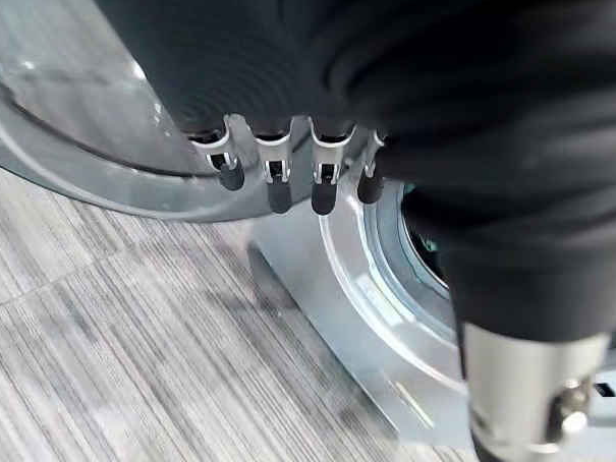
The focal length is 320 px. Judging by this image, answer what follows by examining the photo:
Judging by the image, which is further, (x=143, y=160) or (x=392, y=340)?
(x=392, y=340)

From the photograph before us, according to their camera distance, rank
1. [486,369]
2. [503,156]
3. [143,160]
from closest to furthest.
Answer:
1. [503,156]
2. [486,369]
3. [143,160]

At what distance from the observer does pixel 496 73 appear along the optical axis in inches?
1.80

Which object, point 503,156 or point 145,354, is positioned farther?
point 145,354

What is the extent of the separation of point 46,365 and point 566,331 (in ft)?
1.917

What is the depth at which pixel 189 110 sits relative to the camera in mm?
89

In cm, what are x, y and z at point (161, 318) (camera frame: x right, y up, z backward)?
(-24.2, -14.4, -51.5)

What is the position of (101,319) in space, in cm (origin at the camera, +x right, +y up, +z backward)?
(-31.9, -13.7, -48.4)

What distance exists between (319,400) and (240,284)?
0.831 ft

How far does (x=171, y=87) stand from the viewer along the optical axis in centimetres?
8.1

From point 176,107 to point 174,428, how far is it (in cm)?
51.4

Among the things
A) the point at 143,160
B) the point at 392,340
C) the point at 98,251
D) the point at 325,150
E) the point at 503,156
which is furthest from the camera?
the point at 98,251

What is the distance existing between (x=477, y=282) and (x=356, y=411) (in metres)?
0.589

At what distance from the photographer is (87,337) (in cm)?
46.6

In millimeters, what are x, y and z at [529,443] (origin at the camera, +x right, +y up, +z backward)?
(40, -39, -55)

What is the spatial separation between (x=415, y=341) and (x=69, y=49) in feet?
1.433

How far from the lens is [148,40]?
0.066 meters

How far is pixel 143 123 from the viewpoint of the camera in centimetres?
26.8

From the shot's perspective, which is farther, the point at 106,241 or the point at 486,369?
the point at 106,241

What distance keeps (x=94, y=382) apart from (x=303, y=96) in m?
0.540

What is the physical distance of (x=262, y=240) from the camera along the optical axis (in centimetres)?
55.0

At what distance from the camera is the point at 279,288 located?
0.612 metres

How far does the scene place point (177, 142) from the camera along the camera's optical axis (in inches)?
11.40
